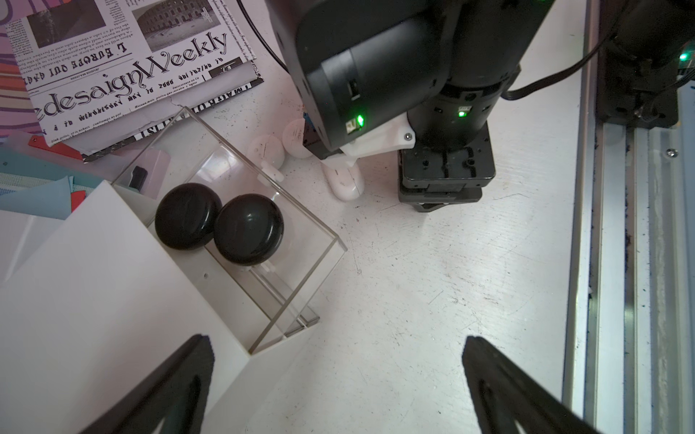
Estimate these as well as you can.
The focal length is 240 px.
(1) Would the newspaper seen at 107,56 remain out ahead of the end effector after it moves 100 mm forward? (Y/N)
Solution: Y.
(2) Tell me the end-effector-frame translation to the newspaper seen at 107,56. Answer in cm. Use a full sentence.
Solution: Move the gripper 30.1 cm to the left, 11.4 cm up and 29.0 cm forward.
